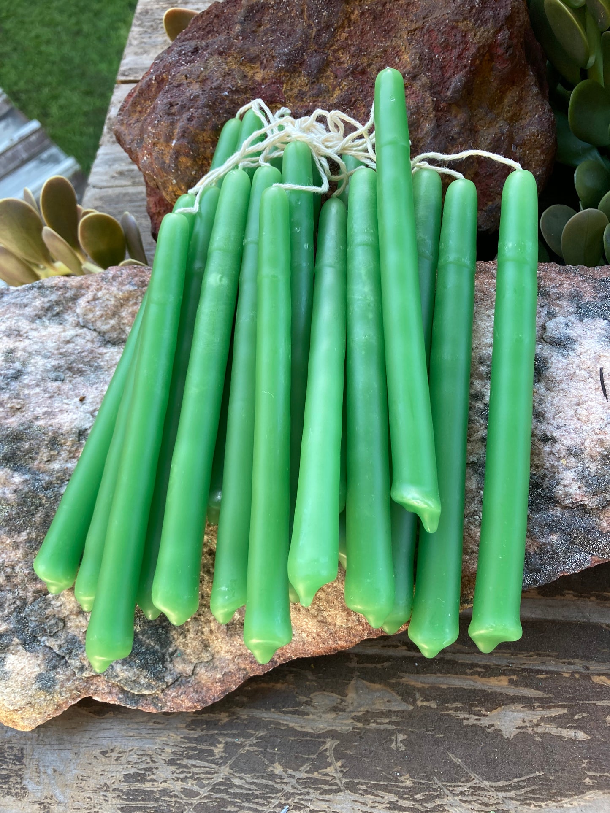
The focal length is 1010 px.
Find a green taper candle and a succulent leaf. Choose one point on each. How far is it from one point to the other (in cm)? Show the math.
Green taper candle: at (508, 420), depth ≈ 26.1 cm
Succulent leaf: at (60, 209), depth ≈ 41.6 cm
Difference across the image ≈ 17.4 cm
Depth difference = 41.6 - 26.1 = 15.5 cm
Total distance = sqrt(difference across the image^2 + depth difference^2) = sqrt(17.4^2 + 15.5^2) = 23.3 cm
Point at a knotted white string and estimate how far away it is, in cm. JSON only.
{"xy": [323, 148], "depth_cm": 30.2}
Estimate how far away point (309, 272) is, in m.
0.287
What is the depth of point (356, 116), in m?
0.351
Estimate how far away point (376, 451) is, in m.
0.253
